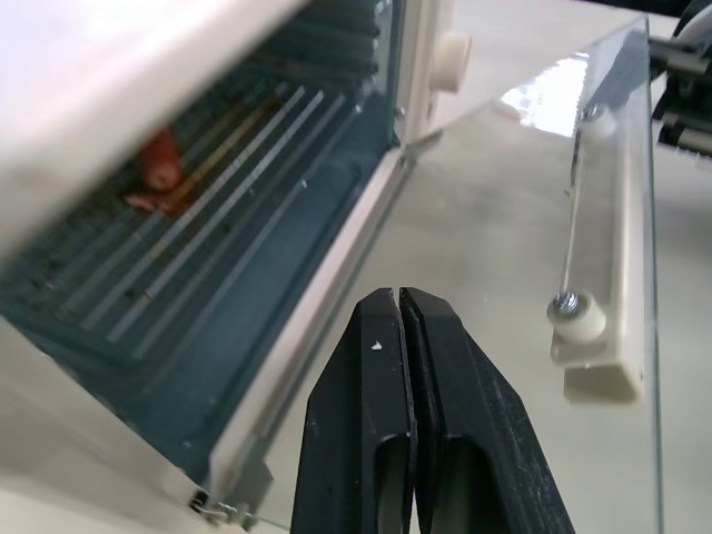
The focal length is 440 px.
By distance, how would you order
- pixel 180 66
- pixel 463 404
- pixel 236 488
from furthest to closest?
pixel 236 488
pixel 180 66
pixel 463 404

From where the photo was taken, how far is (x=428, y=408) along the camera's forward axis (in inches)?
2.47

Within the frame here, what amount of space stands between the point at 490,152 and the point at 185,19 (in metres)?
0.296

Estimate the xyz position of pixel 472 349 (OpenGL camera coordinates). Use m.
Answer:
(0.019, -0.014, -0.074)

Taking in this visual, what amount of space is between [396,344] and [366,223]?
192 mm

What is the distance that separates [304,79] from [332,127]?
0.036 meters

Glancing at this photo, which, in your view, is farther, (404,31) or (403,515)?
(404,31)

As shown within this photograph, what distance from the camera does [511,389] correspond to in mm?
68

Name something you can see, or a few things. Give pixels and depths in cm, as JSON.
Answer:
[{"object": "rack bars", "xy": [223, 168], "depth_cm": 24.3}]

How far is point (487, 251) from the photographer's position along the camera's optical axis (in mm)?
287

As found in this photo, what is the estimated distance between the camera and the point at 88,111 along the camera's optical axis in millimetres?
74

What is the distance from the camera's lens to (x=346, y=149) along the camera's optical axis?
293 millimetres

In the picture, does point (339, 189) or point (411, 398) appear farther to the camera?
point (339, 189)

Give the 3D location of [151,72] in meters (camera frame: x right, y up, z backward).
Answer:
(-0.039, 0.038, -0.083)

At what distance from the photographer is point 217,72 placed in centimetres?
10.0

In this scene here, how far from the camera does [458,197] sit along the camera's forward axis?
31.9 cm

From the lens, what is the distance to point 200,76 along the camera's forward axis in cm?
9.4

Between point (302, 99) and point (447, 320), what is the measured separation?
0.772 ft
